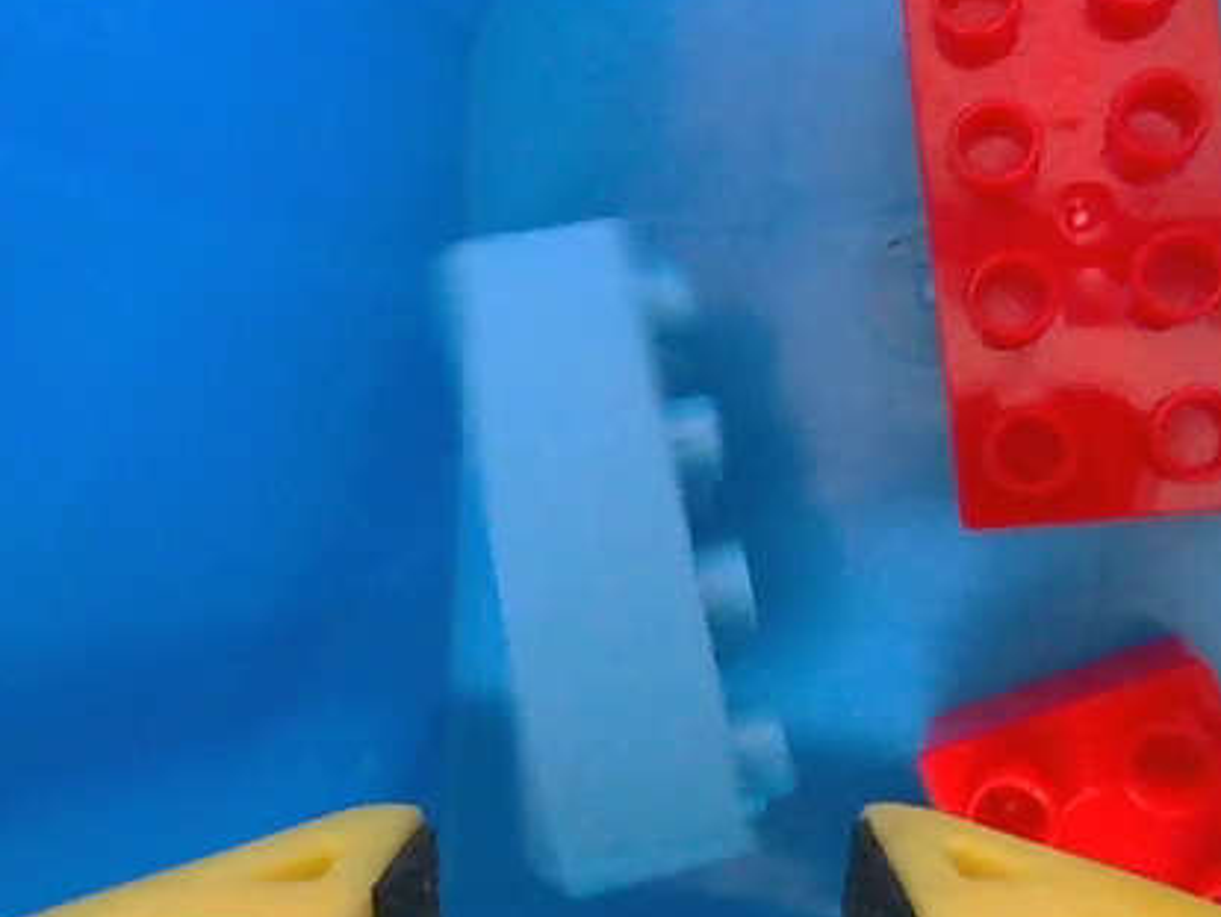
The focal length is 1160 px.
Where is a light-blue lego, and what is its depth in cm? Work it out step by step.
Pixel: (623, 461)
Endpoints: (560, 228), (670, 871)
Apparent span = sqrt((670 - 560)**2 + (871 - 228)**2) = 652 px
Physical span ~ 6.3 cm
Depth = focal length * physical span / apparent span = 1160 * 6.3 / 652 = 11.2 cm
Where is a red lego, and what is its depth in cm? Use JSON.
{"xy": [1072, 78], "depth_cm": 12.2}
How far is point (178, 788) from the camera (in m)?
0.110
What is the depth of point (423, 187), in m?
0.151
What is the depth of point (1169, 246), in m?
0.118
